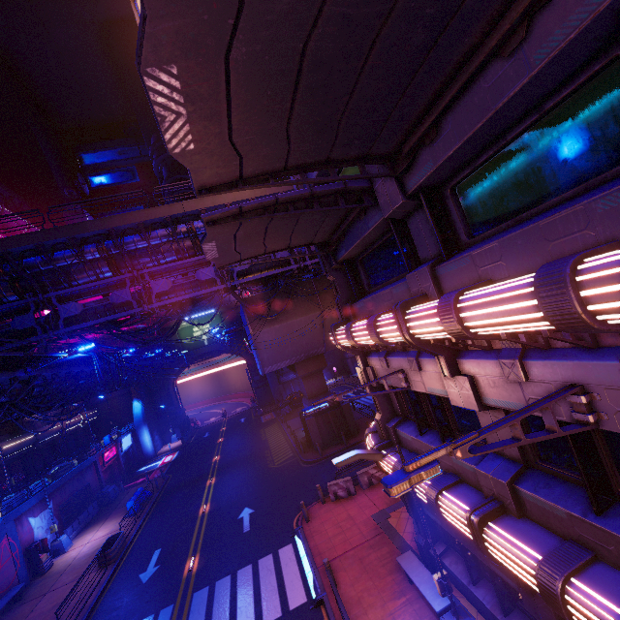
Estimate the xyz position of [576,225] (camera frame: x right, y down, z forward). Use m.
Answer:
(3.32, -1.06, 3.86)

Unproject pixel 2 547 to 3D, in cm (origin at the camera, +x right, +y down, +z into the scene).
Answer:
(-1887, 1459, 1902)

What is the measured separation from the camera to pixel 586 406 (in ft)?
14.2

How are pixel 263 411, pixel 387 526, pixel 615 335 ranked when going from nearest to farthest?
pixel 615 335 < pixel 387 526 < pixel 263 411

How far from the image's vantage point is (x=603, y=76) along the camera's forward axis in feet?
12.3

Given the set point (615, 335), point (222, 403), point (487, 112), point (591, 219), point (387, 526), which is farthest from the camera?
point (222, 403)

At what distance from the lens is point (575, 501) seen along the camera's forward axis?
5316 mm

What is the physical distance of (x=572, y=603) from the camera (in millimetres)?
4660

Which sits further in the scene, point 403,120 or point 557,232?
point 403,120

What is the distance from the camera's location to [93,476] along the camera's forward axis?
3114cm

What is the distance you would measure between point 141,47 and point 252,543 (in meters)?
20.5

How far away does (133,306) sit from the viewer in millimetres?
18922

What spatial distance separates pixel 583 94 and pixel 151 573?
2486 cm

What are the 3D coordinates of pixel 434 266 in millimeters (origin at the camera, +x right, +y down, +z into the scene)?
(2667, -923, 6641)

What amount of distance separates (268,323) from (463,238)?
725 inches

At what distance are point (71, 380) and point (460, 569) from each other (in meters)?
24.5

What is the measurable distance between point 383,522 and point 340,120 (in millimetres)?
16480

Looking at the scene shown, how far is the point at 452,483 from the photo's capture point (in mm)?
7961

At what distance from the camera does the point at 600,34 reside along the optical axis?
11.0 ft

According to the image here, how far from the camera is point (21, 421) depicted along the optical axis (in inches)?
1270

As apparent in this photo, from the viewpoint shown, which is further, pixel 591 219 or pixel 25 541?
pixel 25 541

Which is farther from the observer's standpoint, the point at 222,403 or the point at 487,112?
the point at 222,403

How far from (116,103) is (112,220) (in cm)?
6832
